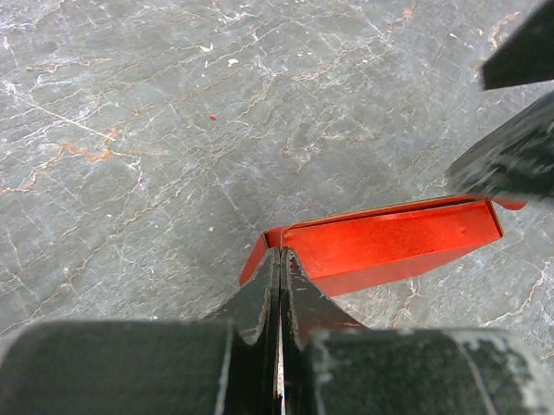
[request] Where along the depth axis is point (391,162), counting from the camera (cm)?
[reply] about 30.1 cm
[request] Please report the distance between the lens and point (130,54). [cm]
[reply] about 28.8 cm
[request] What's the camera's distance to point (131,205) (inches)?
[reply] about 9.2 in
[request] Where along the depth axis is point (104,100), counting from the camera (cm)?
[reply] about 26.4 cm
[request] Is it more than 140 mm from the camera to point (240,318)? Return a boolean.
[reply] false
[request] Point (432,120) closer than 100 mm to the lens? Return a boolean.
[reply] false
